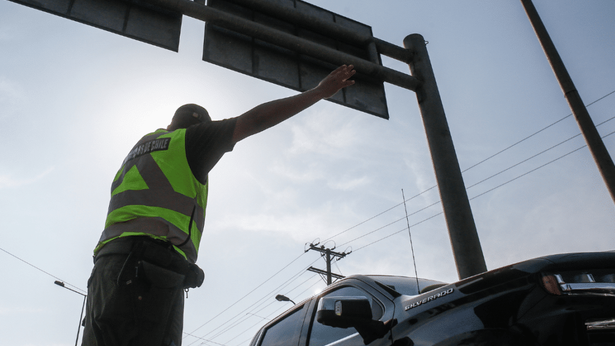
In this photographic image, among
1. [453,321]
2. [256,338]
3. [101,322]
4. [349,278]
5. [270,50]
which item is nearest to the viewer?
[101,322]

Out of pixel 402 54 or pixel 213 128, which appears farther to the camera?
pixel 402 54

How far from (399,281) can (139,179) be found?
2009mm

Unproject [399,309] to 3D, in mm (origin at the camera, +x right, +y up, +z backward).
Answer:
(546, -808, -2522)

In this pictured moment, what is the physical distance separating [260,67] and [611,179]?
4510mm

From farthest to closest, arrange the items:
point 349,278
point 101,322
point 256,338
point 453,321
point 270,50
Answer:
point 270,50
point 256,338
point 349,278
point 453,321
point 101,322

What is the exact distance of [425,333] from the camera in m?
2.15

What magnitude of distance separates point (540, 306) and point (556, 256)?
0.97ft

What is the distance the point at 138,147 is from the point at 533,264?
205 centimetres

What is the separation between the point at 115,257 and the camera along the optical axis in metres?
1.87

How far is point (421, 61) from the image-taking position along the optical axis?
7.16m

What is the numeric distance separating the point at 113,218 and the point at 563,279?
79.3 inches

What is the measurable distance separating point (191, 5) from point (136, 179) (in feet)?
14.2

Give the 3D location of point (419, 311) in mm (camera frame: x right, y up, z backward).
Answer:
(608, -751, -2307)

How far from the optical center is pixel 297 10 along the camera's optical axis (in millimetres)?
6464

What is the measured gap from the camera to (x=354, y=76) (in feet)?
21.9

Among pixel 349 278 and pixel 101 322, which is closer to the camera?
pixel 101 322

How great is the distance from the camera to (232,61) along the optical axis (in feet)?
19.3

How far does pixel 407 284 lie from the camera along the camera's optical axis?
10.2 feet

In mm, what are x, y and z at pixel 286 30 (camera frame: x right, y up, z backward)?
(-312, 2143, -6421)

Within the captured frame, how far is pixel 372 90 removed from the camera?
6789mm

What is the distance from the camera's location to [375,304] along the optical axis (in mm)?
2832

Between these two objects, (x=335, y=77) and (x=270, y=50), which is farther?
(x=270, y=50)
